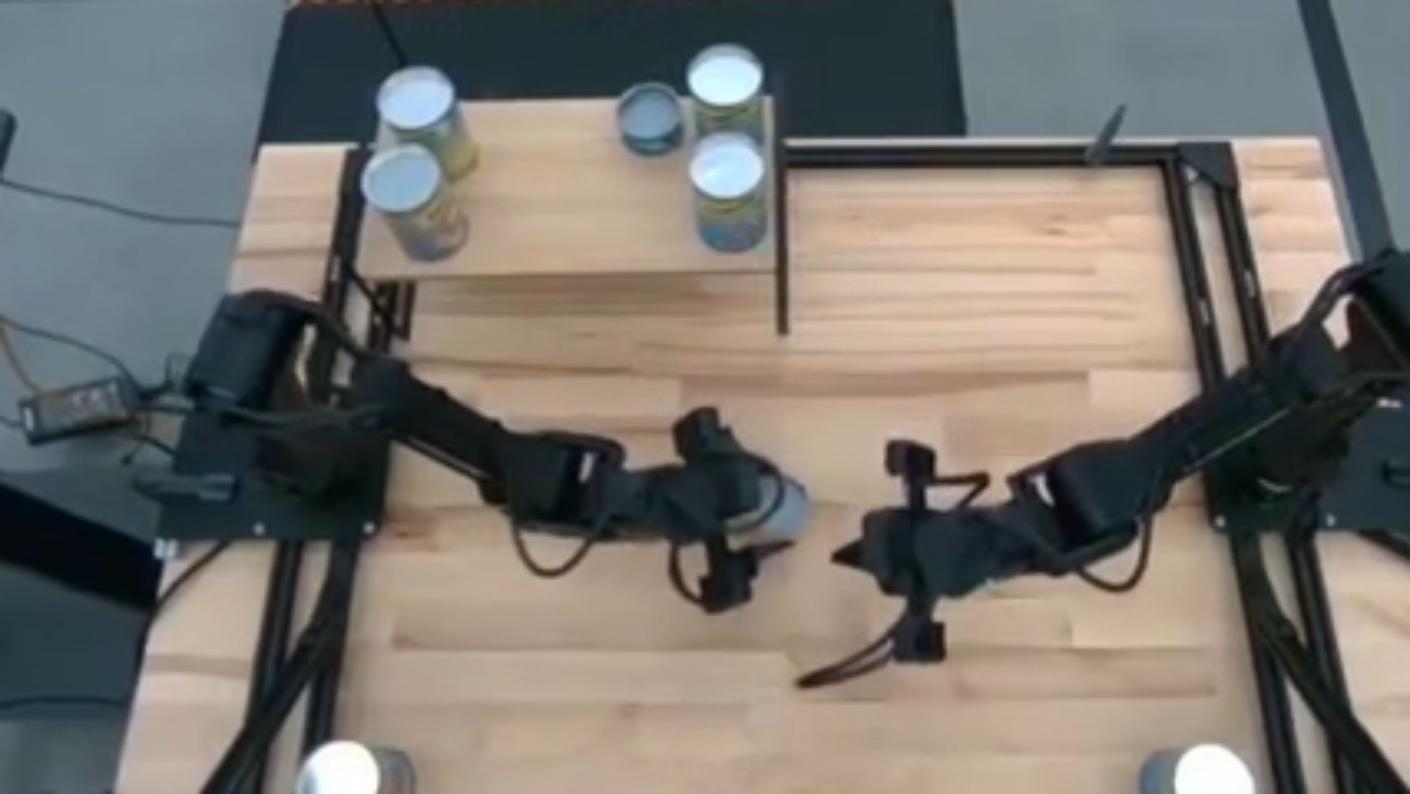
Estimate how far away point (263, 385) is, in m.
0.676
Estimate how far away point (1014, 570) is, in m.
0.760
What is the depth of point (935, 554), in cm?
75.9
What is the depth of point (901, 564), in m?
0.809
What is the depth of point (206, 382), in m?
0.664
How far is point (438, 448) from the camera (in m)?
0.741
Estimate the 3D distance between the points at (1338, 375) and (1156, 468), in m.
0.136
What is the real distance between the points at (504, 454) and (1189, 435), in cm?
49.5
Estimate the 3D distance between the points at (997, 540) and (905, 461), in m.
0.162
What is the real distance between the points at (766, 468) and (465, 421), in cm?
32.9
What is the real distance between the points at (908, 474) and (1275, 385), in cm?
30.3
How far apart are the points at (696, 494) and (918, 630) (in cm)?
20.7
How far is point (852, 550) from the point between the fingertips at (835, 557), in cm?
2.7
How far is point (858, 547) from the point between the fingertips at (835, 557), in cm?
3.6
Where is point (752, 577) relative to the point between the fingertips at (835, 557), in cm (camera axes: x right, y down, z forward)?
-7.3, 1.0, -2.9
